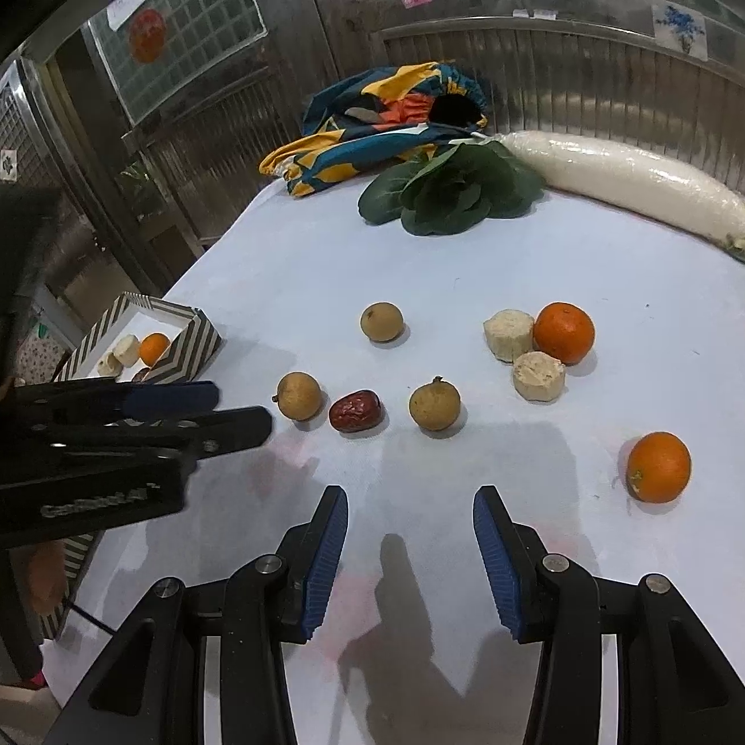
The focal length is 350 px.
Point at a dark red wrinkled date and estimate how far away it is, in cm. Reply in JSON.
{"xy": [355, 412], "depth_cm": 17.7}
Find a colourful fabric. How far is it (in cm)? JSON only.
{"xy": [365, 120], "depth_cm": 40.6}
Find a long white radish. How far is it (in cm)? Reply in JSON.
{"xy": [667, 189], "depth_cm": 20.5}
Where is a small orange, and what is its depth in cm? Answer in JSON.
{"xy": [658, 474], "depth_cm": 11.8}
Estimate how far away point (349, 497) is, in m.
0.17
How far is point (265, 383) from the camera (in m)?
0.22
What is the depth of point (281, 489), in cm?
17.9
